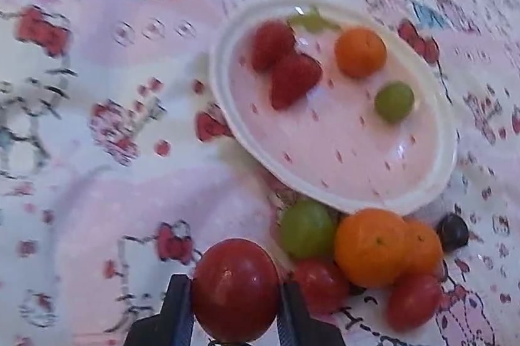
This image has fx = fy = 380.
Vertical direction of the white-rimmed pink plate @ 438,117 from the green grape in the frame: up
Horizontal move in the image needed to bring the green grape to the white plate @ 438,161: right.
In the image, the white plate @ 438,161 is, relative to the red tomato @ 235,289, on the right.
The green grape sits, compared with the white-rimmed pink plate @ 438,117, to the left in the photo.
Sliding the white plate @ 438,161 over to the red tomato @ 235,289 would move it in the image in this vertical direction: down.
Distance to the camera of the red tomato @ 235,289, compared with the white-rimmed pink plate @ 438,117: closer.
